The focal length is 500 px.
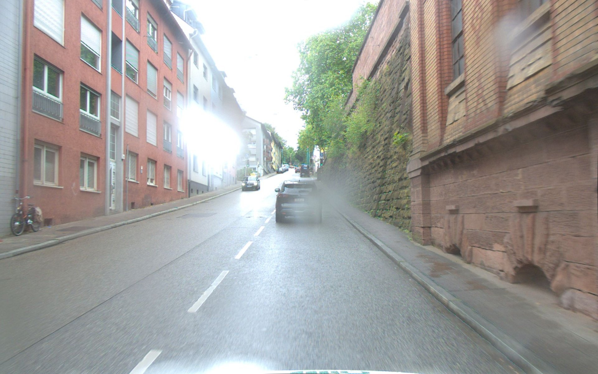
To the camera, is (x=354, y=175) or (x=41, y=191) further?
(x=354, y=175)

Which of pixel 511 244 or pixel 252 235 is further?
pixel 252 235

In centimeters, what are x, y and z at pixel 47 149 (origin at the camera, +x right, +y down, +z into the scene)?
(-913, -116, 1789)

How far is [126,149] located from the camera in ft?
83.9

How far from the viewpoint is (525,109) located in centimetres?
710

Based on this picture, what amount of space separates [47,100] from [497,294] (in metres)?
16.6

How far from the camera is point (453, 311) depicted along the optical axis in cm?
633

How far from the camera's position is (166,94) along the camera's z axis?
110 ft

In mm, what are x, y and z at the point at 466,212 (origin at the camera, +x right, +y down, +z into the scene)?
(3092, 525, 9594)

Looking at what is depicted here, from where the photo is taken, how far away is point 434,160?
10.7m

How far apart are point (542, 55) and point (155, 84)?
27.6 m

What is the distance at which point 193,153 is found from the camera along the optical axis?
40670 mm

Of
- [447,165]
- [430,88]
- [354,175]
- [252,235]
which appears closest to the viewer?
[447,165]

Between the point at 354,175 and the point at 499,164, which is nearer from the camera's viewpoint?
the point at 499,164

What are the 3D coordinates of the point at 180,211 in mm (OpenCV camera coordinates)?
(-6892, 1455, 28066)

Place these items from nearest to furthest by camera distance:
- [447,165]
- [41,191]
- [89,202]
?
[447,165] < [41,191] < [89,202]

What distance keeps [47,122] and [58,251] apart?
598 cm

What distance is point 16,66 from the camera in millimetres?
15596

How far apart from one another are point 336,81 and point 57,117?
4273 cm

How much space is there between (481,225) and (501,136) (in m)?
2.08

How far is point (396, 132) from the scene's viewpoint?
64.0ft

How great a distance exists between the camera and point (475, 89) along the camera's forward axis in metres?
8.95

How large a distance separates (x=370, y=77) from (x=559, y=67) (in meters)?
25.8
